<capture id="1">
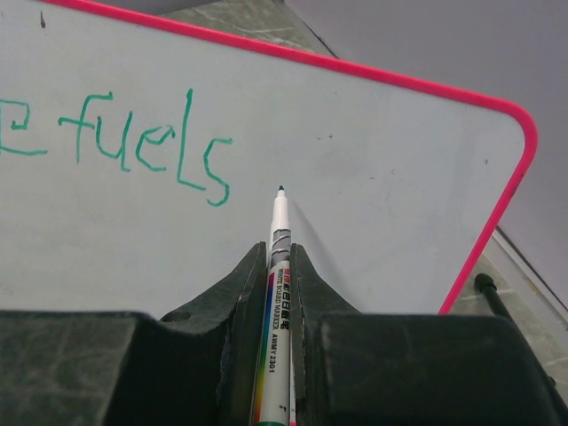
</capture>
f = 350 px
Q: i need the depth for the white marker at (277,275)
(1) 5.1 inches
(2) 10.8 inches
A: (1)
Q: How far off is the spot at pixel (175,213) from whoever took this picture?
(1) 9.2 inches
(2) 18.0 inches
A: (1)
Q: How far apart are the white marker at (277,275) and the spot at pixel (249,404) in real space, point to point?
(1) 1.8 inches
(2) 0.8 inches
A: (1)
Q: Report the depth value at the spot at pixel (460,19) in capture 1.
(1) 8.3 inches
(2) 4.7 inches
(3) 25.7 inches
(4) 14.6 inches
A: (4)
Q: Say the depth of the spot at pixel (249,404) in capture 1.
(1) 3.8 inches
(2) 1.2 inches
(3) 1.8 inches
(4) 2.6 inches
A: (1)
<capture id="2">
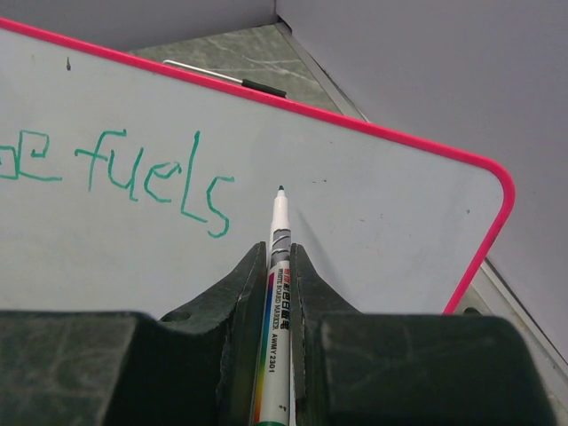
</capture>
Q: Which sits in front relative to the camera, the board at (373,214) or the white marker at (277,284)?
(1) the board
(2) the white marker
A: (2)
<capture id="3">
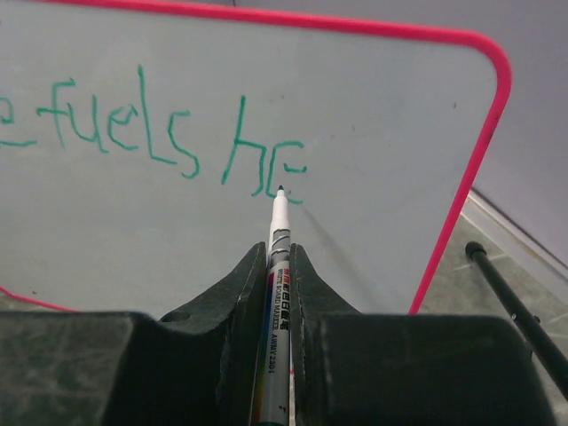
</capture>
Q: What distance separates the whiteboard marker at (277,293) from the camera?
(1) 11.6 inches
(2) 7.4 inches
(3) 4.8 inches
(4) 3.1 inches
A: (3)
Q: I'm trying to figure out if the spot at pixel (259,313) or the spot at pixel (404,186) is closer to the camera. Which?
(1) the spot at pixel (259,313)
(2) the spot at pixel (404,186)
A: (1)
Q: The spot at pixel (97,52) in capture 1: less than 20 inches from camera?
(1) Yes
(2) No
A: (1)
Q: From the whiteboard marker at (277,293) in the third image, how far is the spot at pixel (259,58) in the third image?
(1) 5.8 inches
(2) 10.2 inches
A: (1)
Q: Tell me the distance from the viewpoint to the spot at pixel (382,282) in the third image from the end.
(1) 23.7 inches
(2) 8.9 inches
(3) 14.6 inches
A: (2)
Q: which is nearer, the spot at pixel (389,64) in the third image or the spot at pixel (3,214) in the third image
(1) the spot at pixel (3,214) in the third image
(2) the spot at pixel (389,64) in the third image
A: (2)
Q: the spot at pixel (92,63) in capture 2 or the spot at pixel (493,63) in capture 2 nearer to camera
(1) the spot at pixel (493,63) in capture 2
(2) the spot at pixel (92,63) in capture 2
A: (2)
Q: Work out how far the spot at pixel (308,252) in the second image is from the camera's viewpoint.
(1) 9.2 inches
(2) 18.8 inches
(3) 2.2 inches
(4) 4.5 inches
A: (1)
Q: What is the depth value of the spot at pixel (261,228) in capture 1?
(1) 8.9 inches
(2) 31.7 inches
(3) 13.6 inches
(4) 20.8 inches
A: (1)
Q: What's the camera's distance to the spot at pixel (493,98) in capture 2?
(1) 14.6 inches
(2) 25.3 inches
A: (1)
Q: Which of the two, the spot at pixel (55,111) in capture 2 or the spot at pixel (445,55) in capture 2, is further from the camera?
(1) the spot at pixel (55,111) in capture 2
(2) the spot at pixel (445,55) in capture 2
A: (2)
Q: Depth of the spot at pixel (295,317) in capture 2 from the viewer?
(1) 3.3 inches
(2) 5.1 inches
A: (1)
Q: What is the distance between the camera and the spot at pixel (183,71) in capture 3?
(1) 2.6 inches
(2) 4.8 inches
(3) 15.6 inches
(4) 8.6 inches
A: (4)
